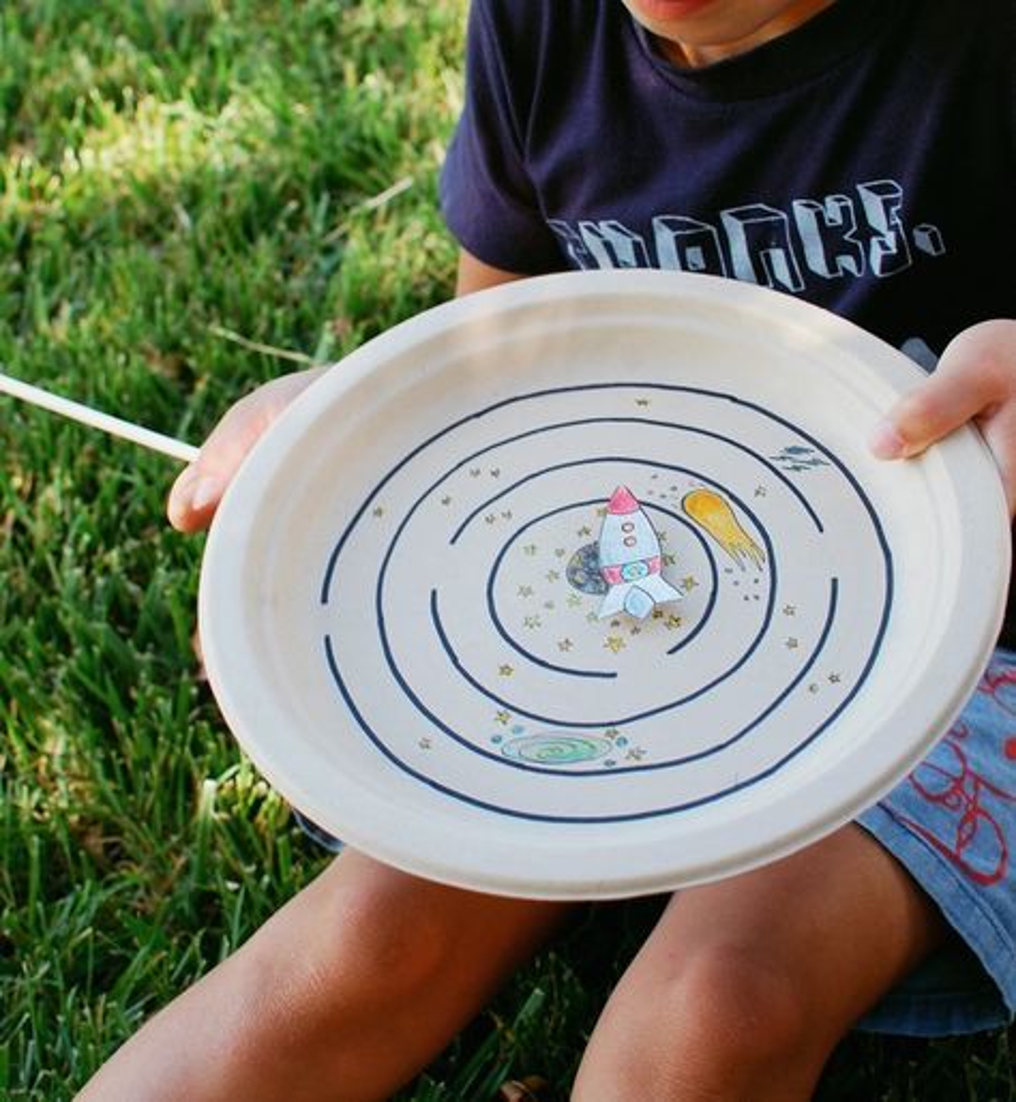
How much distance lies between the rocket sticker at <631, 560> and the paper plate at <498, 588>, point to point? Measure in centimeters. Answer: 4.4
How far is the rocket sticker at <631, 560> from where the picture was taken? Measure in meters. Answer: 0.880
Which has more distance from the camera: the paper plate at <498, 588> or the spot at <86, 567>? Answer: spot at <86, 567>
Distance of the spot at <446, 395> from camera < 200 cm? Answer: Yes.
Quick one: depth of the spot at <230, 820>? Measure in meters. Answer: 1.050
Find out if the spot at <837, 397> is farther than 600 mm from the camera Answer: Yes.
